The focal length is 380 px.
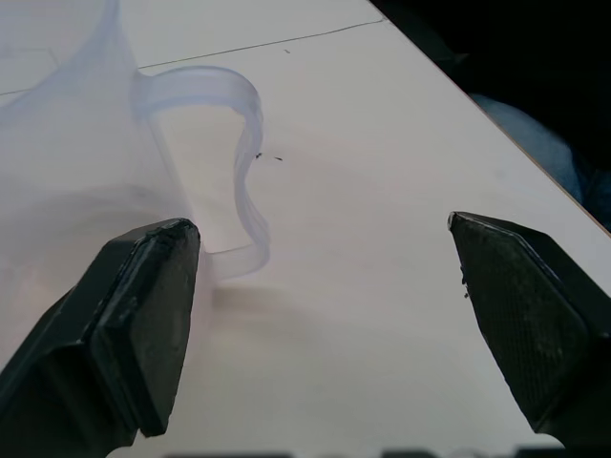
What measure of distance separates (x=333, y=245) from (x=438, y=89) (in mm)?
159

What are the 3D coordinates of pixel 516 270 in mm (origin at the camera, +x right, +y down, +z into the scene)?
(40, 8, 71)

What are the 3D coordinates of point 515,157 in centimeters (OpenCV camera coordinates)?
(12.7, -4.2, 22.5)

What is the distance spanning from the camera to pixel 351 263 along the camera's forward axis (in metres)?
0.17

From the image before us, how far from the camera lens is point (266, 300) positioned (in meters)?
0.16

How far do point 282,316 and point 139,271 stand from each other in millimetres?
97

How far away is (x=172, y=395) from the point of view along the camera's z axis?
0.237ft

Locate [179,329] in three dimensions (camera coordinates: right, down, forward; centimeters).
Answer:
(-2.6, 2.1, 7.8)

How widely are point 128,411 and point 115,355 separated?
12 millimetres

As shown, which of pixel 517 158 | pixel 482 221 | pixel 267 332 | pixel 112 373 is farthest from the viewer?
pixel 517 158

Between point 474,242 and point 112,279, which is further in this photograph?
point 474,242

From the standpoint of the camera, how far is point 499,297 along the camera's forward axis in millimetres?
76

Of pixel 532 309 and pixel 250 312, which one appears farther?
pixel 250 312

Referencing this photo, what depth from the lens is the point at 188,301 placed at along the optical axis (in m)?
0.09

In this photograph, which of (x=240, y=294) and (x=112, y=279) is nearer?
(x=112, y=279)

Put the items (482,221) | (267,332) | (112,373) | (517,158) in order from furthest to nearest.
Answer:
(517,158), (267,332), (482,221), (112,373)

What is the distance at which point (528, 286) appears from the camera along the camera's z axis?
6.7 centimetres

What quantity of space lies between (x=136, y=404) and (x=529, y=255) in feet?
0.24

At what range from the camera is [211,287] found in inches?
6.27

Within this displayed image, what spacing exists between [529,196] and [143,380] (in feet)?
0.70

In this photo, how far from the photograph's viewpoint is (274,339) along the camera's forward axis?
15.0cm

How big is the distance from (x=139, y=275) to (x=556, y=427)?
0.08 meters

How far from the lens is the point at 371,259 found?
17.1 cm
